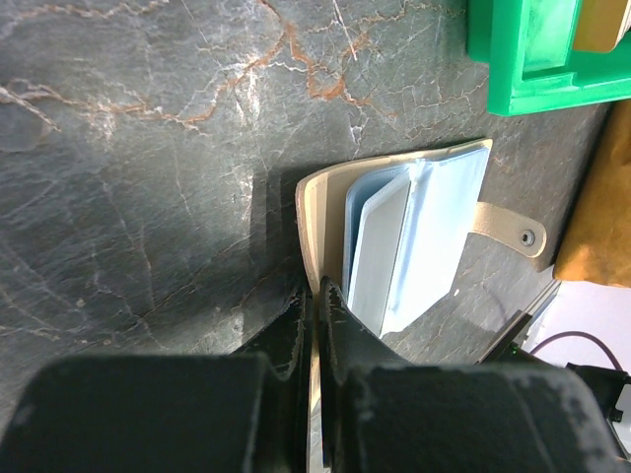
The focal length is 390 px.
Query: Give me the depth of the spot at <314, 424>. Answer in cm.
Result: about 7.9 centimetres
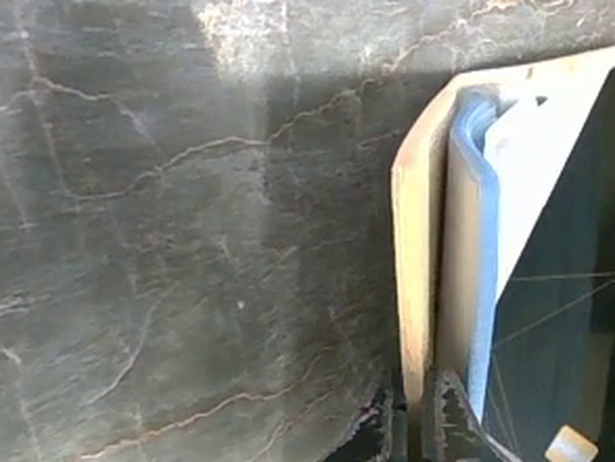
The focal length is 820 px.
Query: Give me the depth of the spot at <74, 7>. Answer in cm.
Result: about 12.3 centimetres
